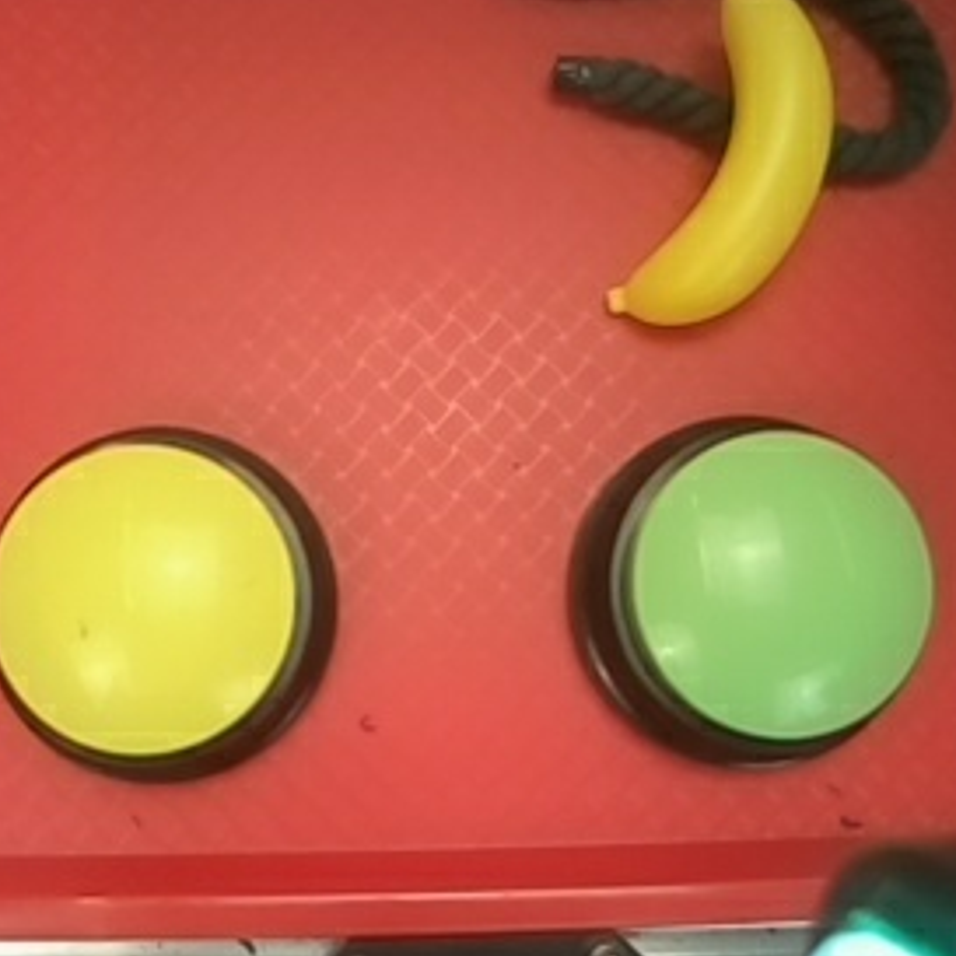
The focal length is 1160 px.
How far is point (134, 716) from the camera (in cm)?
26.7
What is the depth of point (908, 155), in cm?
30.1
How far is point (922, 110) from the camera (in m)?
0.302
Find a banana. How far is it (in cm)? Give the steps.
Pixel: (751, 159)
Edge pixels: (682, 324), (804, 11)
Size in the image = √((804 - 682)² + (324 - 11)²) = 336 px
Actual size ≈ 8.2 cm
Depth = focal length × actual size / size in the image = 1160 × 8.2 / 336 = 28.3 cm
